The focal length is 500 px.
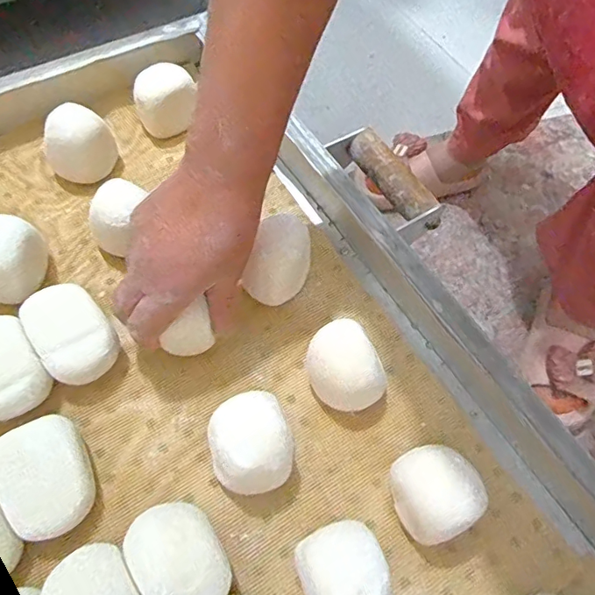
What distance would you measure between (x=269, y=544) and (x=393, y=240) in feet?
0.793

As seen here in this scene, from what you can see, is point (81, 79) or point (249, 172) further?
point (81, 79)

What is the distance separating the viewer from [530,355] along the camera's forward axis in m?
0.763

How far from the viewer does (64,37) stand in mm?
945

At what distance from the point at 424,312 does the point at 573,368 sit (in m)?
0.422

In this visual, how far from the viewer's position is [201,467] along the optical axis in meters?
0.358

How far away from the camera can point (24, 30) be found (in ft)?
2.961

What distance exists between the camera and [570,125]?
1.042 m

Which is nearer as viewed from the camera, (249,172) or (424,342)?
(249,172)

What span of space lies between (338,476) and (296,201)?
0.243m

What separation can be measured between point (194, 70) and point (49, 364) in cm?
35.5

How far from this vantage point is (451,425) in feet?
1.249

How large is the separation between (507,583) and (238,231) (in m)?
0.294

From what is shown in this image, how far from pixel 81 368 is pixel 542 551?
342mm

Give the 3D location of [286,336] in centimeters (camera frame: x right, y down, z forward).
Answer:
(-0.9, 3.1, 40.5)

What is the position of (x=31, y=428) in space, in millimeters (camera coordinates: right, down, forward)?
(-177, 87, 330)

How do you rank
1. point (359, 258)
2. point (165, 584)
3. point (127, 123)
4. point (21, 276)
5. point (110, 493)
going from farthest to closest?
point (127, 123) > point (359, 258) > point (21, 276) > point (110, 493) > point (165, 584)

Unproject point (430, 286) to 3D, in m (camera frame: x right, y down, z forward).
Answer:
(0.102, -0.009, 0.381)

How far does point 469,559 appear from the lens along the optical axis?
1.135ft

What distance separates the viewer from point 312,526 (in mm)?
348

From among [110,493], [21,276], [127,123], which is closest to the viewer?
[110,493]

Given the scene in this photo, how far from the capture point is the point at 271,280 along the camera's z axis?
1.308 feet

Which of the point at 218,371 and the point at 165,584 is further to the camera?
the point at 218,371
